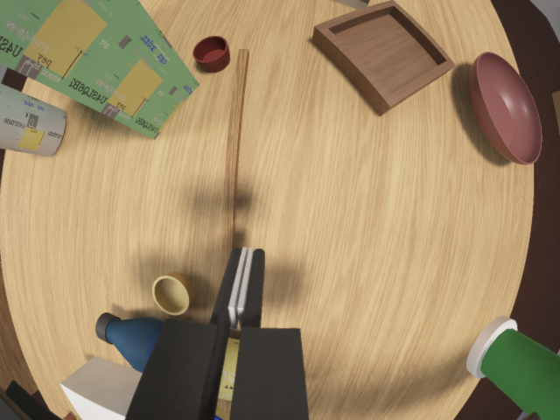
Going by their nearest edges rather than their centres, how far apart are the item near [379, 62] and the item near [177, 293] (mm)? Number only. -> 217
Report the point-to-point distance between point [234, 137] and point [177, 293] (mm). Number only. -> 141
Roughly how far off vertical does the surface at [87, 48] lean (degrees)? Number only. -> 0
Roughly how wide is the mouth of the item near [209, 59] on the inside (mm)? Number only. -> 29
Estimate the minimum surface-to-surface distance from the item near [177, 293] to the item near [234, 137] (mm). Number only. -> 27
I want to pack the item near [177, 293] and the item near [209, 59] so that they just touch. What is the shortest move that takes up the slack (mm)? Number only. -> 180
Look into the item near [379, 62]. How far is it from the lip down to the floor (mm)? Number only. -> 15
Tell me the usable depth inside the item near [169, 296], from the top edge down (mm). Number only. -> 12
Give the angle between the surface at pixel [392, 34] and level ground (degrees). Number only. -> 0
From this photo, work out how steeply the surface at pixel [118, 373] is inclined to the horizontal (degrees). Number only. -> 90
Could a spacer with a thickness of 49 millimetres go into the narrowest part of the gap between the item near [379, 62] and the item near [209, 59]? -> Yes.
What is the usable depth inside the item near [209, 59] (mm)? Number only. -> 18
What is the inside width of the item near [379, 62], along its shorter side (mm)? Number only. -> 80
